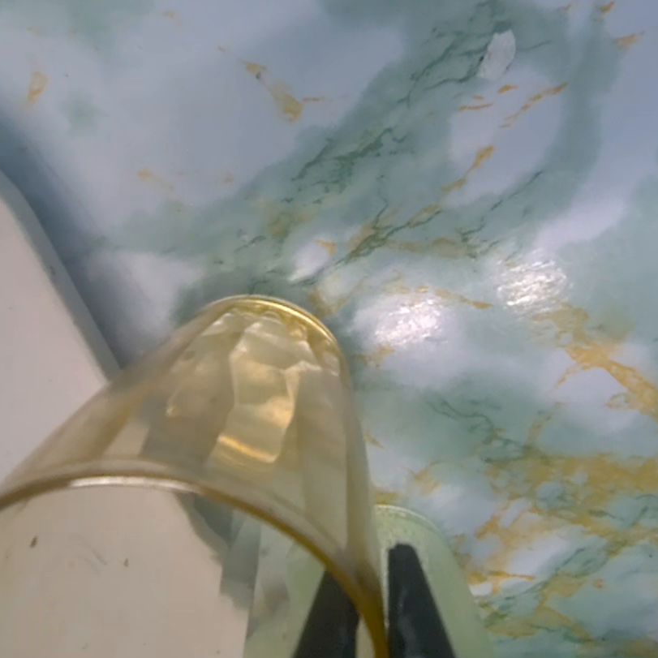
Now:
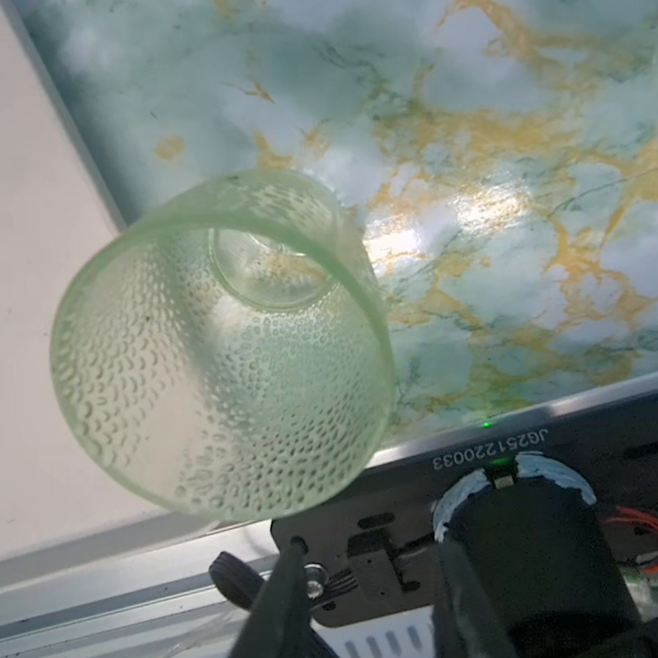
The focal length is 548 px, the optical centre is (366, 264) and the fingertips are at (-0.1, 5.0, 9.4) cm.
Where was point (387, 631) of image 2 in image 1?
out of view
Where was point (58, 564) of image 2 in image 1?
out of view
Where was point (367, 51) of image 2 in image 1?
[482, 405]
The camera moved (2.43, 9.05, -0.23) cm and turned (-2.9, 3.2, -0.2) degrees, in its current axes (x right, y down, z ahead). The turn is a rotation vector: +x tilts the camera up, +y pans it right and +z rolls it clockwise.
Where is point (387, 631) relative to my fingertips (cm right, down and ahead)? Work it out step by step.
In image 1: out of view, so can't triangulate
Depth ≈ 26.4 cm
Right of the camera ≈ 1.0 cm
Down from the camera ≈ 16.6 cm
Offset = (right, down, depth) − fingertips = (1.0, 16.6, 26.4) − (-0.1, 5.0, 9.4) = (1.1, 11.6, 17.0) cm
Between the fingers? no
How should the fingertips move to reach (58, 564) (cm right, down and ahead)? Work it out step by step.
In image 1: out of view, so can't triangulate
Depth ≈ 23.4 cm
Right of the camera ≈ -13.3 cm
Down from the camera ≈ 12.1 cm
Offset = (right, down, depth) − fingertips = (-13.3, 12.1, 23.4) − (-0.1, 5.0, 9.4) = (-13.2, 7.1, 14.0) cm
Between the fingers? no
